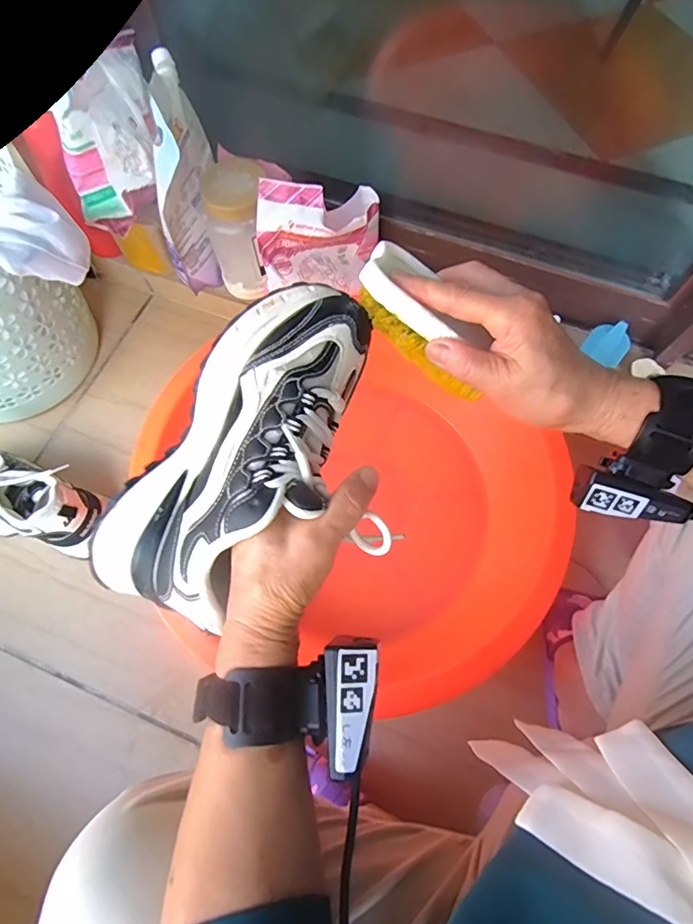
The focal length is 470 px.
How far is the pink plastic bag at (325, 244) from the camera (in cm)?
68.4
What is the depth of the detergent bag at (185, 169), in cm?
68.2
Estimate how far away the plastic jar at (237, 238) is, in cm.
71.5
